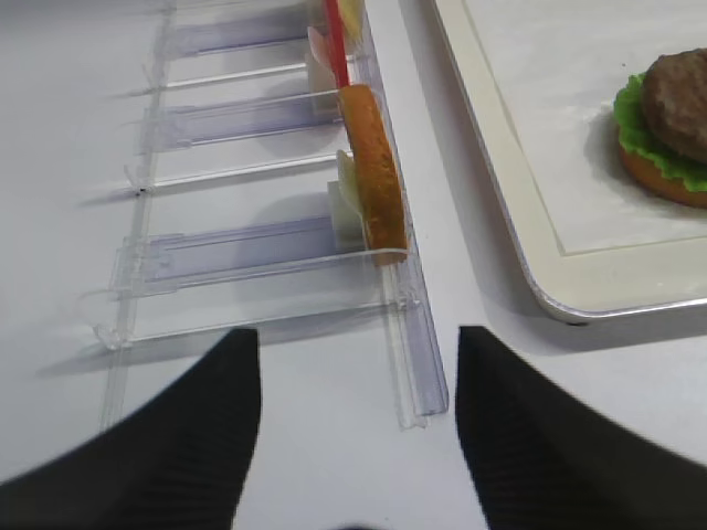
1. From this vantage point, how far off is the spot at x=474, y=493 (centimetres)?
25.2 centimetres
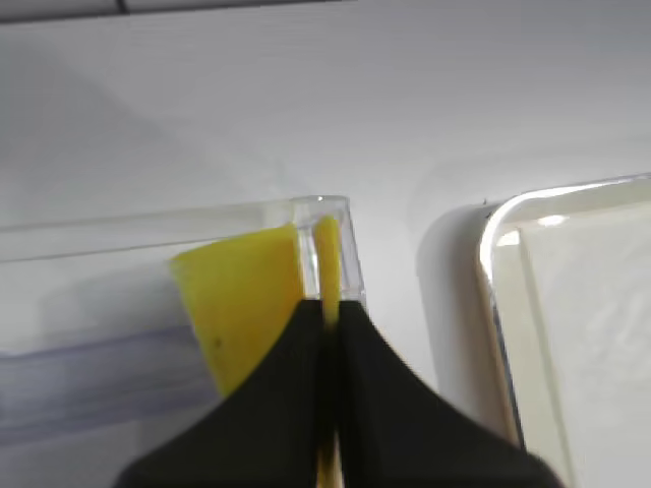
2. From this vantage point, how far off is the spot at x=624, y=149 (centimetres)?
25.6 centimetres
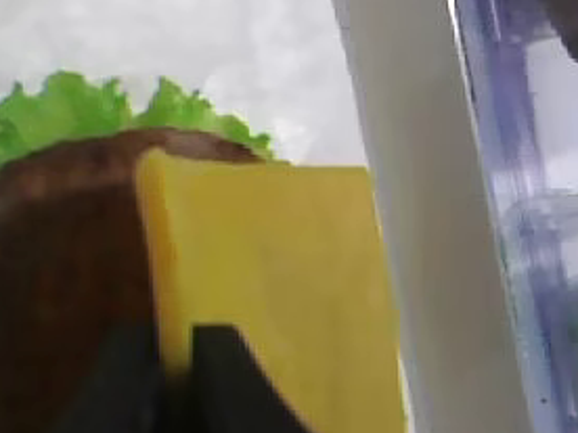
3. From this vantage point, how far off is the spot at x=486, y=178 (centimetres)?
24.6 centimetres
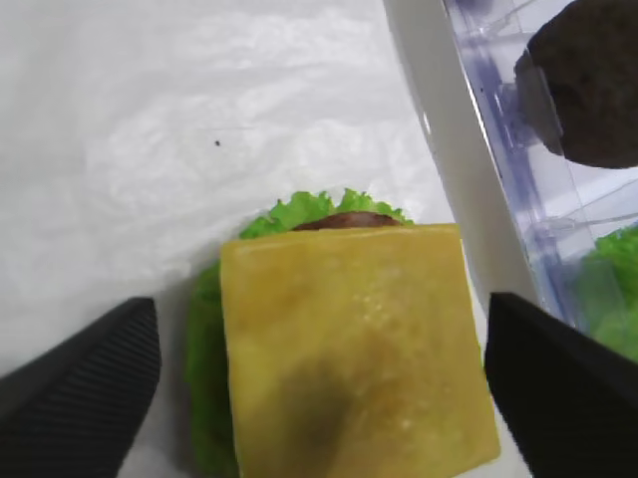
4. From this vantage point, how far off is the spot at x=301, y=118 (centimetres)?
20.7 centimetres
